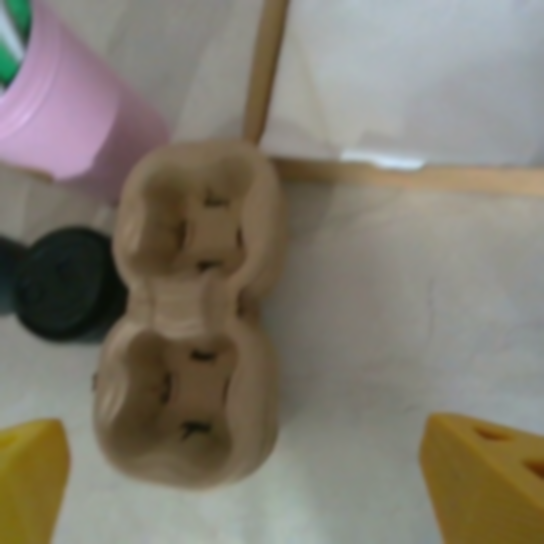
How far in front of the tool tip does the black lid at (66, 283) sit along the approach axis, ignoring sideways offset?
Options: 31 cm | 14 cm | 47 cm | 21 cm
21 cm
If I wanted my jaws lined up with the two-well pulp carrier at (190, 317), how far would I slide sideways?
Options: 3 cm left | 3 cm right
3 cm left
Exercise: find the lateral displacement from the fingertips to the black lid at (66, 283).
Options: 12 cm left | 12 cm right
12 cm left
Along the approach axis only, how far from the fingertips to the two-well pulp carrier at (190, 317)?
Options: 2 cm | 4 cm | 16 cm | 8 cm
16 cm
